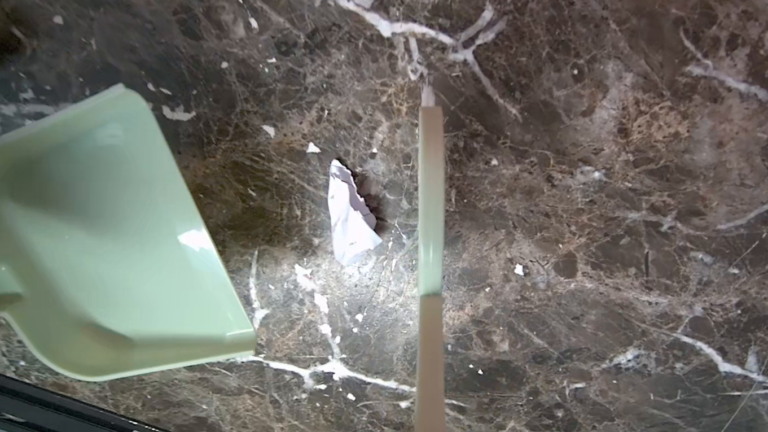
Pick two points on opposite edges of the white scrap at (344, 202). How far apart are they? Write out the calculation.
Actual size ≈ 5.9 cm
Endpoints: (333, 160), (359, 254)
Size in the image = √((359 - 333)² + (254 - 160)²) = 98 px
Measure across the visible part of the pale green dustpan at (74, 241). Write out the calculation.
Actual size ≈ 13.1 cm
Endpoints: (24, 127), (132, 374)
Size in the image = √((132 - 24)² + (374 - 127)²) = 270 px
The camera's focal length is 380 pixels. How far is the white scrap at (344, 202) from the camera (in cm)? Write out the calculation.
Distance from the camera = focal length × actual size / size in the image = 380 × 5.9 / 98 = 22.9 cm
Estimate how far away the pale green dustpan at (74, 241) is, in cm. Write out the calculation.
Distance from the camera = focal length × actual size / size in the image = 380 × 13.1 / 270 = 18.4 cm
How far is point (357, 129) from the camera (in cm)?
22.9
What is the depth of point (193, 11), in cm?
21.5
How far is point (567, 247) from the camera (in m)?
0.241
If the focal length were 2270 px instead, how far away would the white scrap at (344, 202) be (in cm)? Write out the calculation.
Distance from the camera = focal length × actual size / size in the image = 2270 × 5.9 / 98 = 136.7 cm
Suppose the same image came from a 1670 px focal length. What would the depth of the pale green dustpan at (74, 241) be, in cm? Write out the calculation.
Distance from the camera = focal length × actual size / size in the image = 1670 × 13.1 / 270 = 81.0 cm
